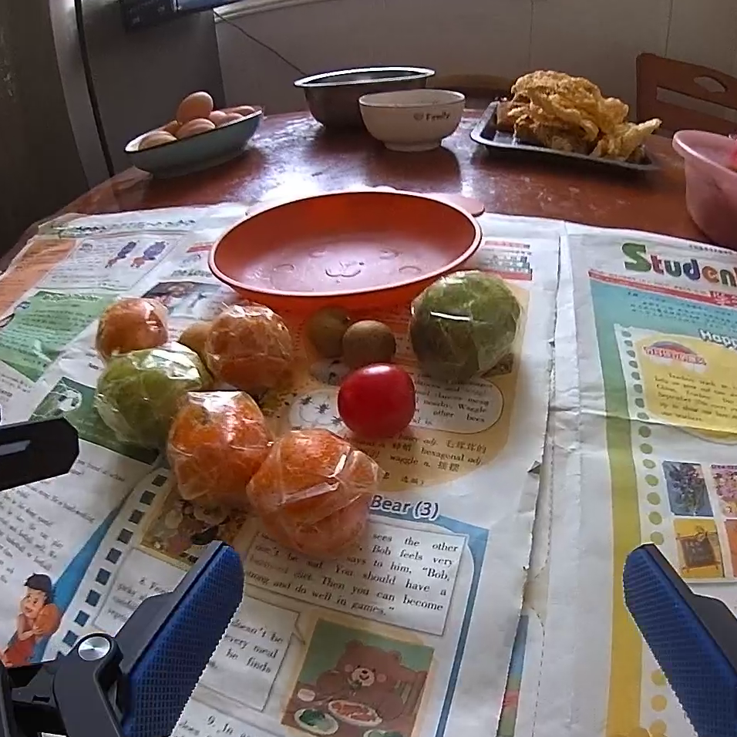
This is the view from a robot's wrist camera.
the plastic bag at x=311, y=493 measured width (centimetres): 3.7
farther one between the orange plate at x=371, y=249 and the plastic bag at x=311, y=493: orange plate
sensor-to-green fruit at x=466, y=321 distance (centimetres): 18.3
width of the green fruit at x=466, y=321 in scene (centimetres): 4.9
